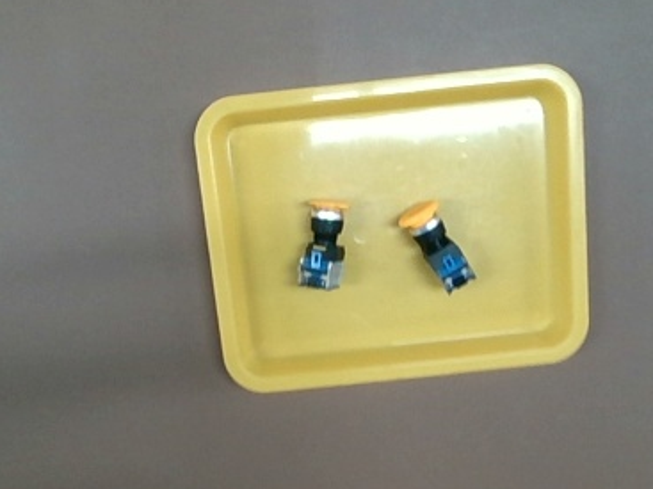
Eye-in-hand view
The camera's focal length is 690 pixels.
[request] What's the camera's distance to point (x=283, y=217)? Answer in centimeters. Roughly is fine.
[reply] It's 63 cm away.
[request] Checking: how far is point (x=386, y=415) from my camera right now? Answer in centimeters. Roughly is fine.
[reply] About 66 cm.
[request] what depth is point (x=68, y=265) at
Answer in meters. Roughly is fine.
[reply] Around 0.64 m.
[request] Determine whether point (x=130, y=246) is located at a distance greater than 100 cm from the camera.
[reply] no
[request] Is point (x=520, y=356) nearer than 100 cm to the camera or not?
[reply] yes
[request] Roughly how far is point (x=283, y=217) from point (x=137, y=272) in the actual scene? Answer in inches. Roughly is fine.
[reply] approx 6 in
